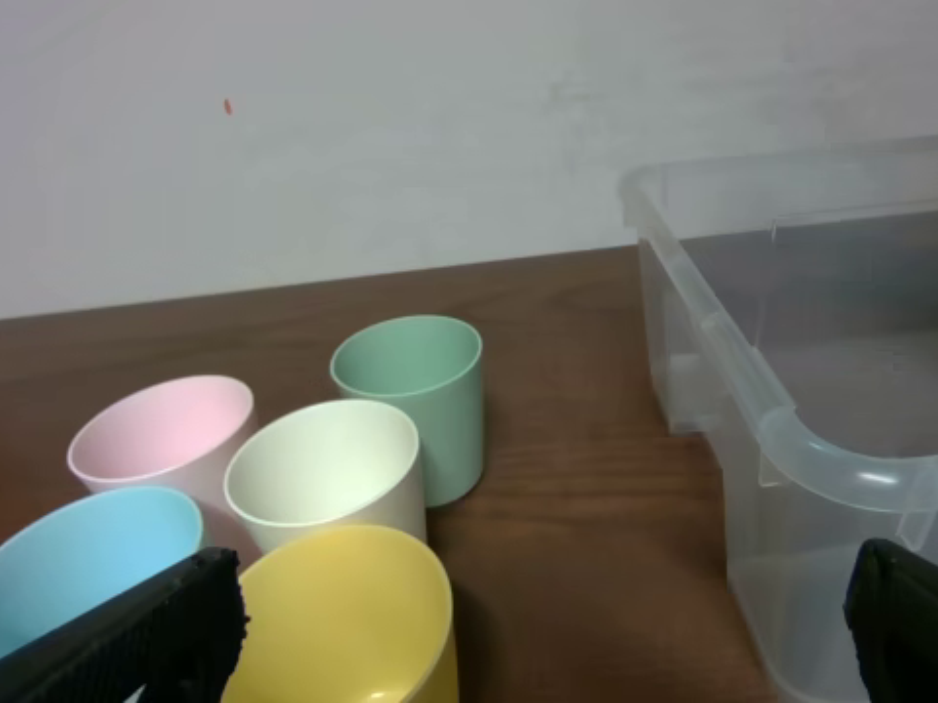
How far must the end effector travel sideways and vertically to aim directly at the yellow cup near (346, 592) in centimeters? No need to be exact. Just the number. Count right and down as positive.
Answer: -7, 10
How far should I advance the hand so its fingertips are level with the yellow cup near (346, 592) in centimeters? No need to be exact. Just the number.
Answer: 9
